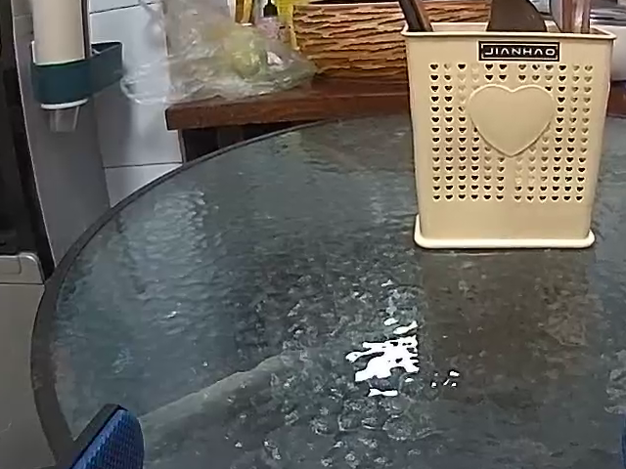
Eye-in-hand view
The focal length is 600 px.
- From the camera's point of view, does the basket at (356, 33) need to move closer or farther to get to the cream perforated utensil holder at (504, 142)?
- closer
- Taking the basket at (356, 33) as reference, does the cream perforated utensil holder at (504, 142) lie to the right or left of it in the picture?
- right
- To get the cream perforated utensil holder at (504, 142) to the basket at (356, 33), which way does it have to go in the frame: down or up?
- up
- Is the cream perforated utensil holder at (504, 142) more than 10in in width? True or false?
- false
